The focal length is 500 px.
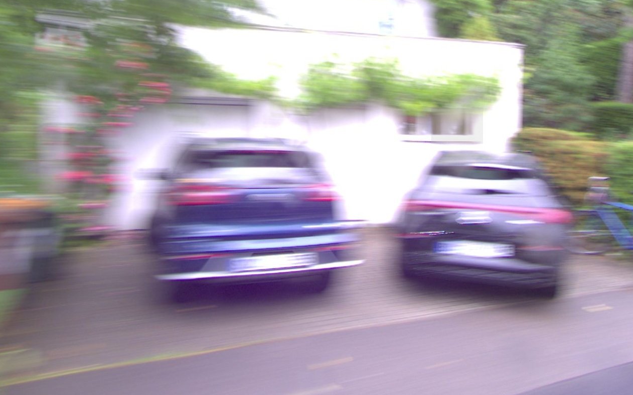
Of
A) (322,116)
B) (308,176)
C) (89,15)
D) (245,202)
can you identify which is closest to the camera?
(89,15)

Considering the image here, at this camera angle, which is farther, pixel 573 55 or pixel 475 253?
pixel 573 55

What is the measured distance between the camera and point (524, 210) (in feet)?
15.2

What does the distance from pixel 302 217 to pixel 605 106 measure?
33.3 feet

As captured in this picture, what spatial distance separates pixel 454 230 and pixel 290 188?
1.64 metres

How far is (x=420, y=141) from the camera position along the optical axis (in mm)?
9406

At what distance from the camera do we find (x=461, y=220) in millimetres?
4788

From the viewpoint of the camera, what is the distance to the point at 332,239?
448 centimetres

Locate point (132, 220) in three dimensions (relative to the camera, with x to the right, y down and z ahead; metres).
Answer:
(-3.19, 0.38, 8.55)

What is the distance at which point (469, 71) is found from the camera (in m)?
9.23

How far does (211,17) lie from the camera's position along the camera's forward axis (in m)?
3.09

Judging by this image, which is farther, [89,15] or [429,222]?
[429,222]

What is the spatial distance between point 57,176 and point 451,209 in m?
6.34

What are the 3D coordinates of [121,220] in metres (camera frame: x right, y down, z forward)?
(-3.35, 0.38, 8.50)

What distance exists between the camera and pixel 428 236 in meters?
4.82

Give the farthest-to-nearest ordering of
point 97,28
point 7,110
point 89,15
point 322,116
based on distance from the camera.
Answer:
point 7,110
point 322,116
point 89,15
point 97,28

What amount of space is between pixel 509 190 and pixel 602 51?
10.5 meters

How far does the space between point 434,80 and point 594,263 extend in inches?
165

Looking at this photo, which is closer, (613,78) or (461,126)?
(461,126)

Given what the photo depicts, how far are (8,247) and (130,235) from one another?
4329 millimetres

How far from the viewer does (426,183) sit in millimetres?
4830

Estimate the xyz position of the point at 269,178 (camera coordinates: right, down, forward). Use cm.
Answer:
(-40, -16, 427)

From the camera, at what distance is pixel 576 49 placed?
13103 mm
